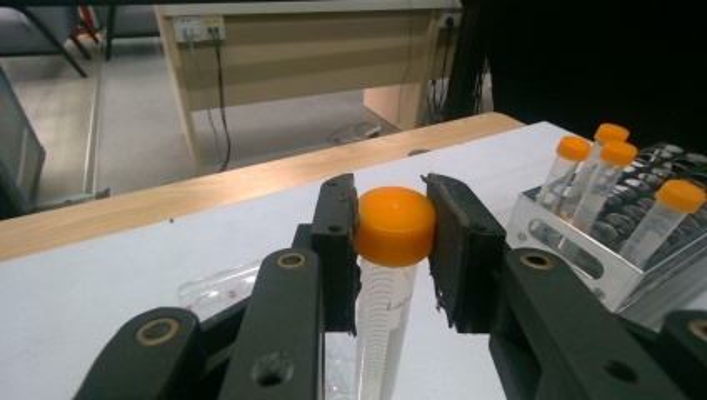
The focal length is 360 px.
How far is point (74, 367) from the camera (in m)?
0.24
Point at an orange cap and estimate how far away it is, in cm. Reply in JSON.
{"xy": [679, 195], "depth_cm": 21.4}
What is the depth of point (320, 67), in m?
1.57
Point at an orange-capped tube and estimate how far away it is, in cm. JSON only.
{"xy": [391, 225], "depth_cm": 8.8}
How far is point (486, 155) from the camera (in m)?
0.51
